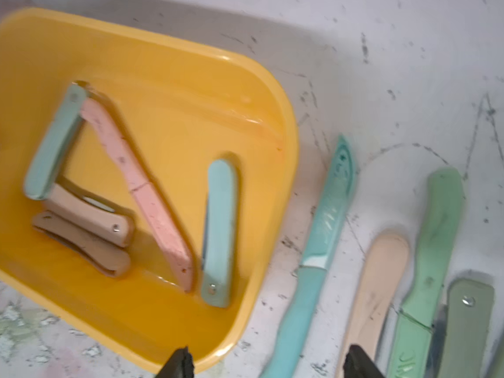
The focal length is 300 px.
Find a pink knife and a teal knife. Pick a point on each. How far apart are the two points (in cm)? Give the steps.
Pink knife: at (143, 192), depth ≈ 23.0 cm
Teal knife: at (336, 195), depth ≈ 19.4 cm
Difference in the image plane ≈ 14.1 cm
Depth difference = 23.0 − 19.4 = 3.6 cm
Total distance = √(difference in the image plane² + depth difference²) = √(14.1² + 3.6²) = 14.6 cm
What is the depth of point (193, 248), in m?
0.224
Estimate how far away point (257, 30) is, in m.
0.221
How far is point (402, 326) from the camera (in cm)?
17.9
